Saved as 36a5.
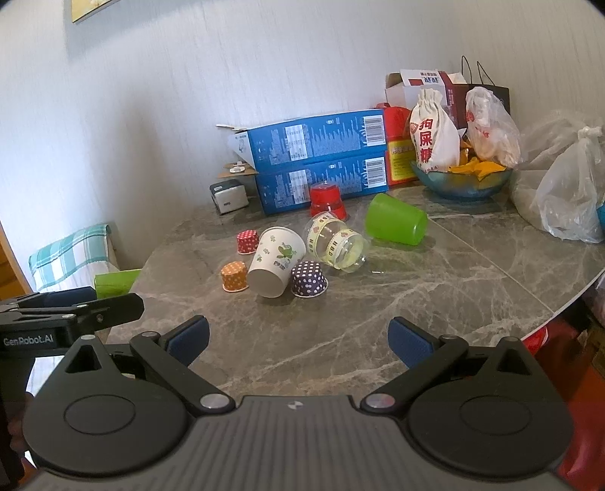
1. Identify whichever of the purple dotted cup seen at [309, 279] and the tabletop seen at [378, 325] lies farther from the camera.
the purple dotted cup
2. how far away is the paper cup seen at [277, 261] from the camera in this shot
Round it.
14 in
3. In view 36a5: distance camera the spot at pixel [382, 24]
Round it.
27 in
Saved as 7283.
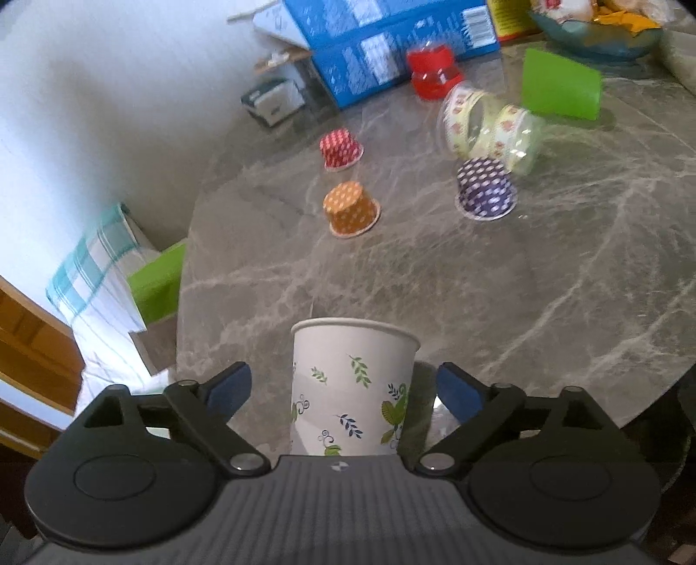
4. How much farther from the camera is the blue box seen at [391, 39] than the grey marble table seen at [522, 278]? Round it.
7 in
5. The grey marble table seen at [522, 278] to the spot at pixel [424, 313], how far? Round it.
3 in
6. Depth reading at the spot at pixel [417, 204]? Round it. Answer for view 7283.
11 in
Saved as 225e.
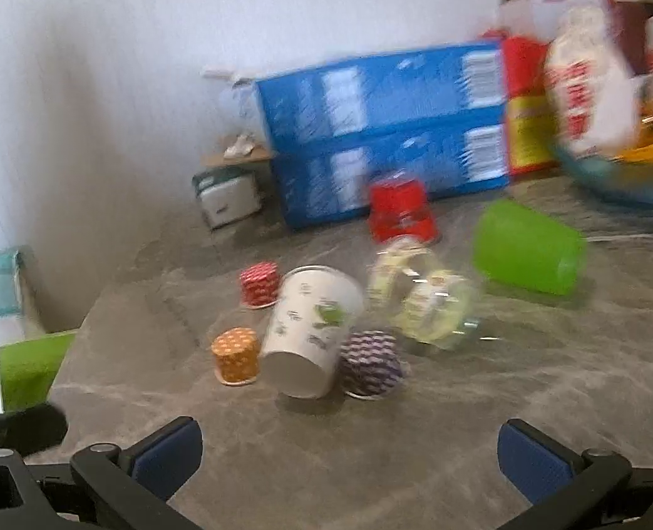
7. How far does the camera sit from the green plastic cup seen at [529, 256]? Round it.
14 in
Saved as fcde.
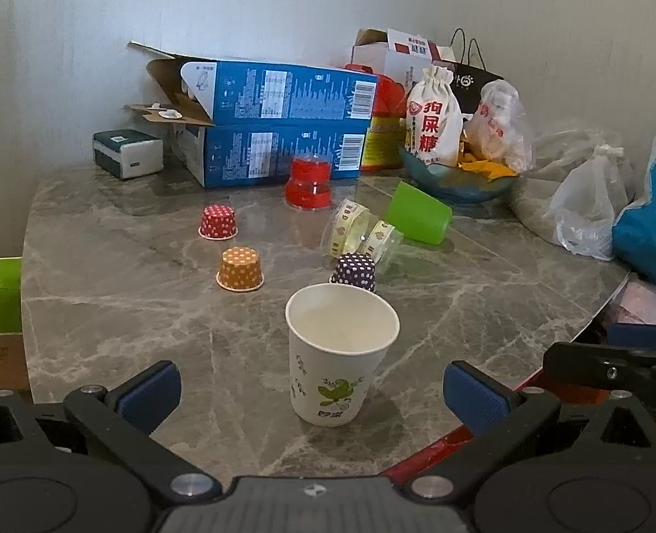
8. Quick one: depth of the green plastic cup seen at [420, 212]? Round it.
21 in
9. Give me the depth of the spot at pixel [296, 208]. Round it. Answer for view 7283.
14 in
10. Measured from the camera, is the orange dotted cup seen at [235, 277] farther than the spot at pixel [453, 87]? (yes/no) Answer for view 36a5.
no
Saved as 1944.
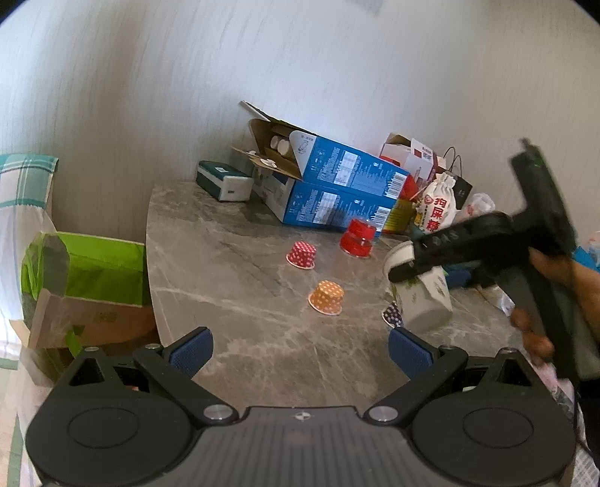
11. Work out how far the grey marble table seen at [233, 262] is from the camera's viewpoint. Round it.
16 in
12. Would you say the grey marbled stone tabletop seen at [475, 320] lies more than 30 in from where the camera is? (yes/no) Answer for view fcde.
no
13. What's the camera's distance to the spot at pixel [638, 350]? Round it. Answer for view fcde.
5 in
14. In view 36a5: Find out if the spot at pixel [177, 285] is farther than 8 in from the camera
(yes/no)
yes
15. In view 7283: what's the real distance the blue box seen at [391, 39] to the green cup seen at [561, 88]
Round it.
11 in
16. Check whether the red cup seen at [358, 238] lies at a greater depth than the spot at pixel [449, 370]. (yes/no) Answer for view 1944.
yes
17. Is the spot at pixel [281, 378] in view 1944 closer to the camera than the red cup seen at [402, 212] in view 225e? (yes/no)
yes
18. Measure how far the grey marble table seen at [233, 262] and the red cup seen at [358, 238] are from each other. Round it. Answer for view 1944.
11 in
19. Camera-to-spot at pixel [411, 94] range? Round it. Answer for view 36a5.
27 in
